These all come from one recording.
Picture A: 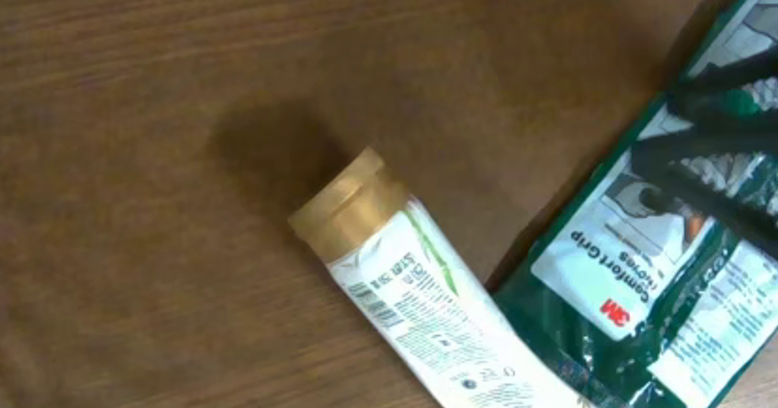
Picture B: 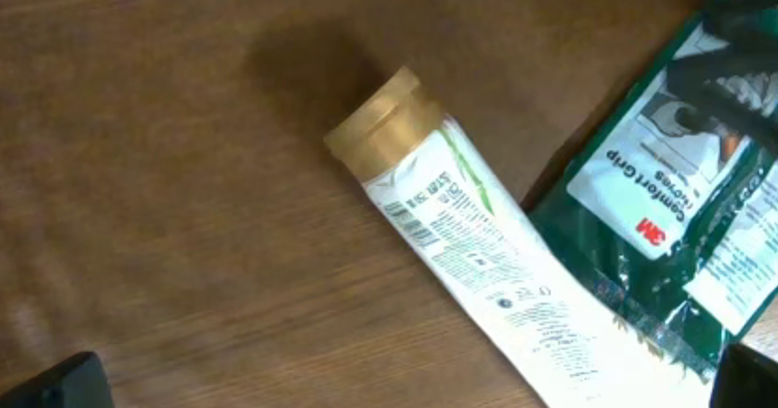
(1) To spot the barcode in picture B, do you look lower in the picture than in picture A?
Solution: No
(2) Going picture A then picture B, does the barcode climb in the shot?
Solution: Yes
